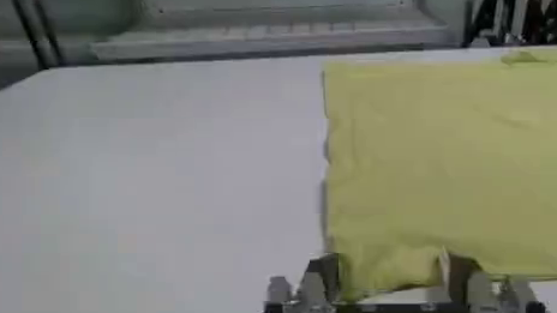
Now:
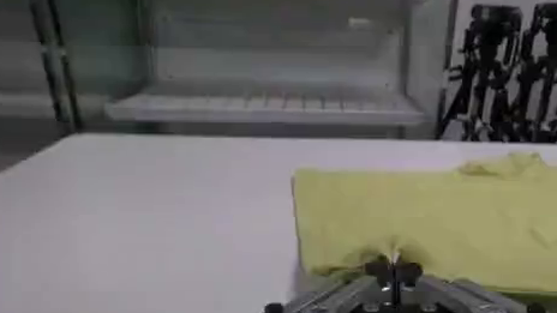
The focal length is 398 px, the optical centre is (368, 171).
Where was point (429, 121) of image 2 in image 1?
[452, 38]
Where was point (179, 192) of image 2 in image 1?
[168, 123]
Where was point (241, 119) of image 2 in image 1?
[243, 49]
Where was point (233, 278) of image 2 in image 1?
[238, 221]
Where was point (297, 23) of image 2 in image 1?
out of view
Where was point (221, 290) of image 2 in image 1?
[223, 238]
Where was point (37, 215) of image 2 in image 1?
out of view
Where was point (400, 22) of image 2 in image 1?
out of view
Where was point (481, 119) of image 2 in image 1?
[511, 32]
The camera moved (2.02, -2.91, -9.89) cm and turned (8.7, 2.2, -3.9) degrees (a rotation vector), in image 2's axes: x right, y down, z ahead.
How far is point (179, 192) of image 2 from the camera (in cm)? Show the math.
Same point in image 1: (168, 123)
Lens distortion: small
With the camera's turn undone = (168, 123) rotated by (-8.7, -2.2, 3.9) degrees = (152, 169)
Disparity in x = 152 − 179 = -27 px
Pixels from centre = 152 − 368 = -216 px
Depth = (focal length × move right − pixels from centre × move ahead) ÷ disparity = (398 × 2.02 − (-216) × (-9.89)) ÷ (-27) = (803.96 − 2136.24) ÷ (-27) = -1332.28 ÷ (-27) = 49.3 cm
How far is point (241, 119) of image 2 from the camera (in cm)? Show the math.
Same point in image 1: (243, 49)
Lens distortion: small
With the camera's turn undone = (243, 49) rotated by (-8.7, -2.2, 3.9) degrees = (237, 103)
Disparity in y = 103 − 119 = -16 px
Pixels from centre = 103 − 171 = -68 px
Depth = (focal length × move down − pixels from centre × move ahead) ÷ disparity = (398 × (-2.91) − (-68) × (-9.89)) ÷ (-16) = (-1158.18 − 672.52) ÷ (-16) = -1830.7 ÷ (-16) = 114.4 cm
